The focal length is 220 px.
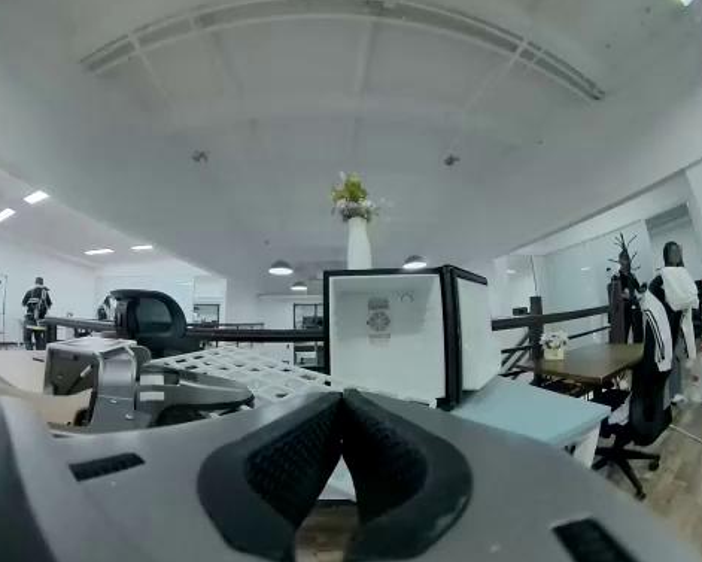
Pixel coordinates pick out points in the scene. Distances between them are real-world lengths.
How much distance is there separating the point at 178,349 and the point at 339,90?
294.2cm

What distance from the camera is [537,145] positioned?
8.532 ft

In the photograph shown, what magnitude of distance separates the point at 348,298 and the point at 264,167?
311.5cm

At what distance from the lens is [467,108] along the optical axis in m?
2.34

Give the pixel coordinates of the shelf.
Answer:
[240,373]

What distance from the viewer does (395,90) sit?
86.20 inches

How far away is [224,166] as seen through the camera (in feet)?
9.54

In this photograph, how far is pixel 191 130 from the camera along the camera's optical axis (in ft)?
7.25

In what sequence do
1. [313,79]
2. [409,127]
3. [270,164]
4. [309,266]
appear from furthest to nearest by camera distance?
[309,266] → [270,164] → [409,127] → [313,79]

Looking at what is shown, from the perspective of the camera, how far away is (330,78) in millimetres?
2021

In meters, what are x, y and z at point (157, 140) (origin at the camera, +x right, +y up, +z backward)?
(-2.479, 1.808, -2.060)

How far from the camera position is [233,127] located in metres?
2.38

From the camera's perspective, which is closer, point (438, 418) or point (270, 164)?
point (438, 418)

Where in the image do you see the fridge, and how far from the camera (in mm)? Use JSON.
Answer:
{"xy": [388, 331], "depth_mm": 901}

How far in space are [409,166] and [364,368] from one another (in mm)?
3360

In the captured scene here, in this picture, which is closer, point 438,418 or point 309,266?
point 438,418

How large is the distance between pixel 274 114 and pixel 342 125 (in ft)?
2.89

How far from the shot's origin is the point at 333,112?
244.3 centimetres

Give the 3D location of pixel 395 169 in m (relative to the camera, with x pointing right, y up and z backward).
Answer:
(0.720, 1.782, -3.355)
